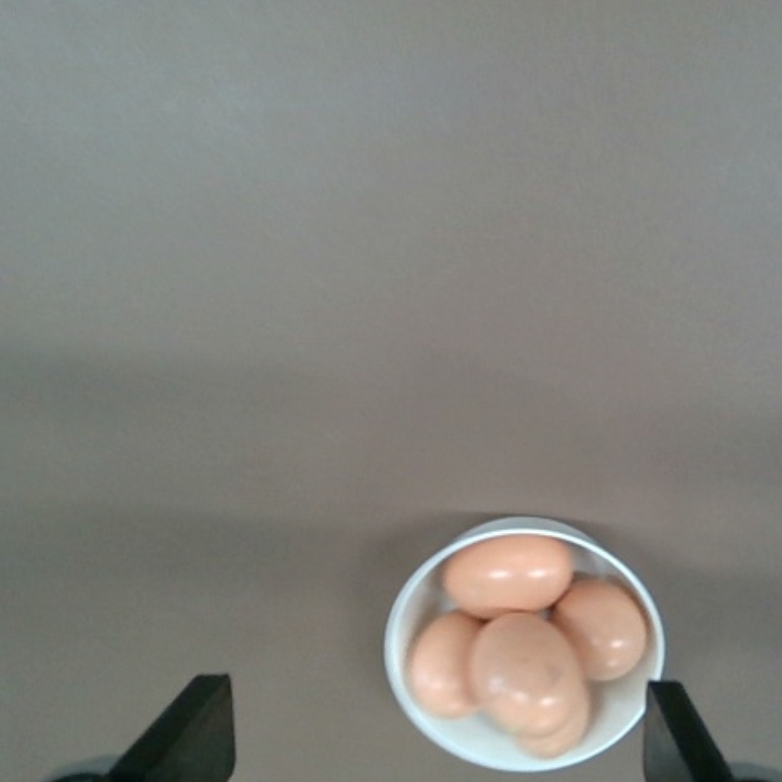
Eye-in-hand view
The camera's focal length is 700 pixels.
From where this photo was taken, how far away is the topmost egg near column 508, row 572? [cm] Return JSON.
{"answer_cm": 30.2}

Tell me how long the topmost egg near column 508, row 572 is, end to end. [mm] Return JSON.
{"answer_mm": 57}

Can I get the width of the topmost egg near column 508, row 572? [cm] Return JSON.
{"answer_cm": 3.3}

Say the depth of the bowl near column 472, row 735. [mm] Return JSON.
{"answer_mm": 318}

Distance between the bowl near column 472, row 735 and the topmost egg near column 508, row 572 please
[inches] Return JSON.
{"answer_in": 3.2}

